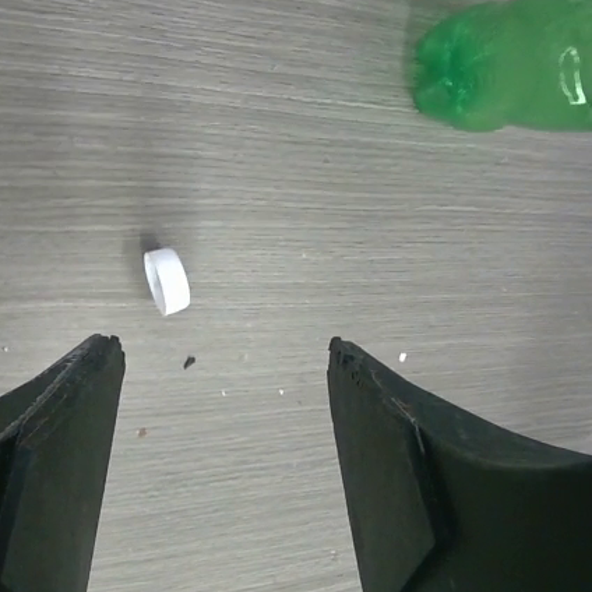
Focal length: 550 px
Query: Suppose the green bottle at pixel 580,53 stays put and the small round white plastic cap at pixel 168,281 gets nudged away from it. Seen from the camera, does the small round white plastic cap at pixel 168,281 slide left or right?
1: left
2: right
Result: 1
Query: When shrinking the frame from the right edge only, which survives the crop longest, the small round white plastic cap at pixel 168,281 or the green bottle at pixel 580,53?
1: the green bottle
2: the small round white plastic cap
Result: 2
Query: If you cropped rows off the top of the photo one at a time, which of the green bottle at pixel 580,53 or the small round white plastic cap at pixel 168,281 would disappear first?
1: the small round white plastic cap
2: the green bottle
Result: 2
